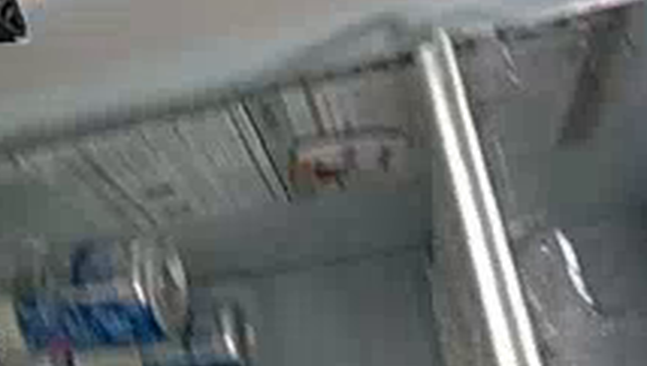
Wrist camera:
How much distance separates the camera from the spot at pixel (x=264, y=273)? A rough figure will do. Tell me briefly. About 60cm from the camera.
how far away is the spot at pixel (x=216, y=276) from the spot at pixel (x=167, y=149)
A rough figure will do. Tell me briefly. Somewhere around 23cm.
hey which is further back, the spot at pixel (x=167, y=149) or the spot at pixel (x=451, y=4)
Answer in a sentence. The spot at pixel (x=167, y=149) is the more distant one.
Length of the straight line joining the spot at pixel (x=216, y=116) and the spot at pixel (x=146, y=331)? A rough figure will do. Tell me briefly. Approximately 13cm.
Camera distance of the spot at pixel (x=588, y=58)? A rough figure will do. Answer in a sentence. Its depth is about 36cm.
